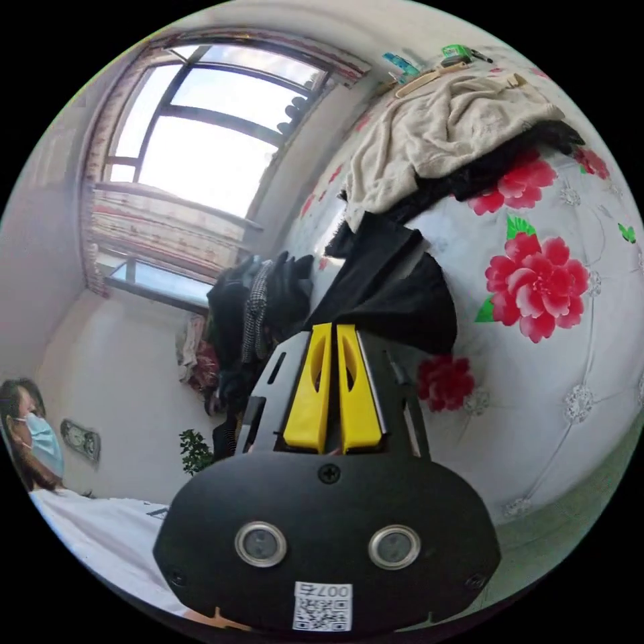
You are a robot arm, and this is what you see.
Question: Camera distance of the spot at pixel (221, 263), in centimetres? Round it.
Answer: 203 cm

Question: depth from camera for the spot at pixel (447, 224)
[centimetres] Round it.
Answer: 28 cm

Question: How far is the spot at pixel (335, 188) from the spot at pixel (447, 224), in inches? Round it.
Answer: 37 in

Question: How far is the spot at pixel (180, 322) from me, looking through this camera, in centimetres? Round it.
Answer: 214 cm

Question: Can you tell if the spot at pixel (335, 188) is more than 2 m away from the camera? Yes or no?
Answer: No

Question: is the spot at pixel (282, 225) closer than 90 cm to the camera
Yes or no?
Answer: No

